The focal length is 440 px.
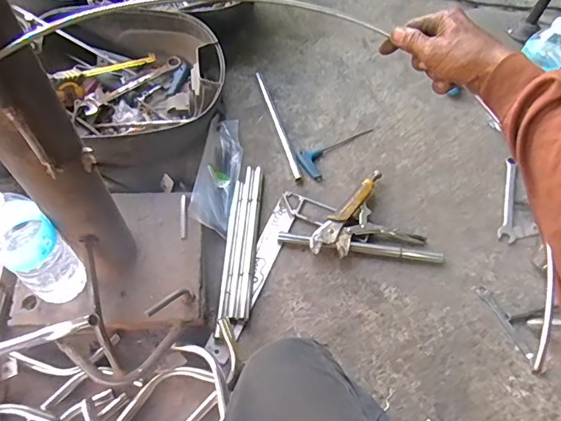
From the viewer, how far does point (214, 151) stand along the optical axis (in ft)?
2.94

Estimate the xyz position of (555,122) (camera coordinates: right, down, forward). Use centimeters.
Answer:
(23.9, -7.7, 38.5)

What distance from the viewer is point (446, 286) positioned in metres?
0.82

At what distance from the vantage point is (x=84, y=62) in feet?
3.28

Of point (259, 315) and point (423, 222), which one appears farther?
point (423, 222)

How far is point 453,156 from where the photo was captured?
0.96m

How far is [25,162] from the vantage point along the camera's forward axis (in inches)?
18.81

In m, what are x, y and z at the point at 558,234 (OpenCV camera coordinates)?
(0.249, 0.022, 0.398)

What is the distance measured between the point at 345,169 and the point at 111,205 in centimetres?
48.0

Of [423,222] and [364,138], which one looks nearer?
[423,222]

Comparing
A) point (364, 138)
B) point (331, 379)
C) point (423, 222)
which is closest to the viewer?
point (331, 379)

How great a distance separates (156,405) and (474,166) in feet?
2.52

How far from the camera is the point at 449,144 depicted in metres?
0.98

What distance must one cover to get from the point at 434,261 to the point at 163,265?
495 mm

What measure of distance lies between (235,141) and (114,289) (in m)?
0.40

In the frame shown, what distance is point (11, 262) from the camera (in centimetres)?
60.4

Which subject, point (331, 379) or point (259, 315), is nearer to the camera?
point (331, 379)

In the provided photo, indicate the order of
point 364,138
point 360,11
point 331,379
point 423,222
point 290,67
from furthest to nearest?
1. point 360,11
2. point 290,67
3. point 364,138
4. point 423,222
5. point 331,379

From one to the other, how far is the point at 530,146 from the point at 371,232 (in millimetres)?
431

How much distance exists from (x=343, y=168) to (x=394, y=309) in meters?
0.31

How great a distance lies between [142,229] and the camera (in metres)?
0.80

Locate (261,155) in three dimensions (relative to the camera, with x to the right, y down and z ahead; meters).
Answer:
(-0.040, -0.118, 0.948)

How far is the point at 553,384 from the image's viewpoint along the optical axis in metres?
0.74
